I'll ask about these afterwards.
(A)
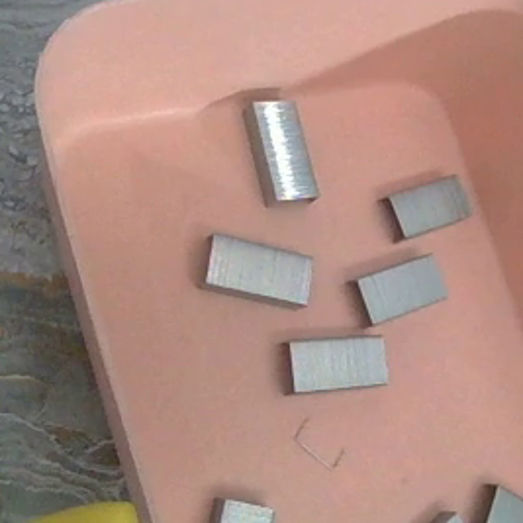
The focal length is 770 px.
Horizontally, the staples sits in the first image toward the right.
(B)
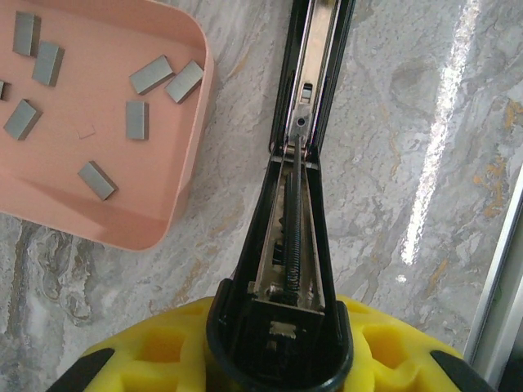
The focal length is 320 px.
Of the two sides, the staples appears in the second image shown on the left.
